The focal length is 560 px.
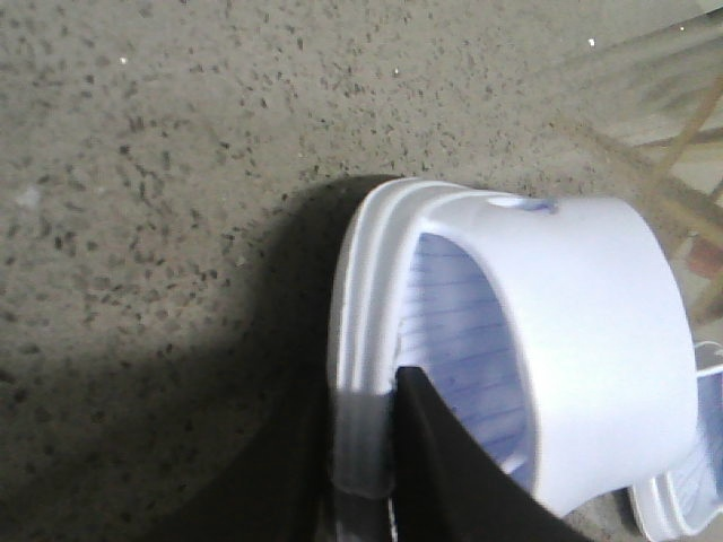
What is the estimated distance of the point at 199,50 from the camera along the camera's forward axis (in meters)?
0.131

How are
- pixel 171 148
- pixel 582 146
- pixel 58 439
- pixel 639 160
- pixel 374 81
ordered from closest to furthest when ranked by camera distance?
1. pixel 58 439
2. pixel 171 148
3. pixel 374 81
4. pixel 582 146
5. pixel 639 160

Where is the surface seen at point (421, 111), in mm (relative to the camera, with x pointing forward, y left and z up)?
(198, -21, 49)

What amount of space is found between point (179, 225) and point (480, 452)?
7.7 cm

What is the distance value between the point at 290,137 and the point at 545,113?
17.7cm

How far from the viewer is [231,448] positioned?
123mm

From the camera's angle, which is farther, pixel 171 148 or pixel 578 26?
pixel 578 26

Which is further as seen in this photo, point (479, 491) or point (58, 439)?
point (58, 439)

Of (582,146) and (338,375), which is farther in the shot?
(582,146)

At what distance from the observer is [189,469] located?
0.115m

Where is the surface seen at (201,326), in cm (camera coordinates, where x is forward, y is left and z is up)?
(12.2, 3.5, -1.7)

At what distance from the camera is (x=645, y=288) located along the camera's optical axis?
15.8 cm

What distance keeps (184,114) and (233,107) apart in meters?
0.014

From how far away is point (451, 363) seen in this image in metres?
0.149

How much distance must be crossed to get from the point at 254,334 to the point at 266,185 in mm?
37

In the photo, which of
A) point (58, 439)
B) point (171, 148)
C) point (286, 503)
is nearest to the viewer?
point (286, 503)

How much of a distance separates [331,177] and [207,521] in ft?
0.358

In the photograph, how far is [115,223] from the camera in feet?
0.363

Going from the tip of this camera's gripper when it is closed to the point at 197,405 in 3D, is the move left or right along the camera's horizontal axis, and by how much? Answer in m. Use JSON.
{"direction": "left", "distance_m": 0.034}

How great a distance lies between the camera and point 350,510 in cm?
10.2

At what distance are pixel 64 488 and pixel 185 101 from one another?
0.266 feet

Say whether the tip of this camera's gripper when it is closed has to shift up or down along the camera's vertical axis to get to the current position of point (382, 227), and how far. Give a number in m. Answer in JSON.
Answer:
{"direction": "up", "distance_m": 0.038}

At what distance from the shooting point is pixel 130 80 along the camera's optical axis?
0.384 feet

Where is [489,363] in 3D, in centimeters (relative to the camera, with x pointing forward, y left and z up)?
(15.0, -3.4, -3.1)

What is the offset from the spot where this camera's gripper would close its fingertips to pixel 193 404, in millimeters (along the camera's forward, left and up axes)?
(2, 35, 0)

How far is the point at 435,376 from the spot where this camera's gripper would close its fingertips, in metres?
0.038

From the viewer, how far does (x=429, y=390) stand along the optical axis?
4.01 inches
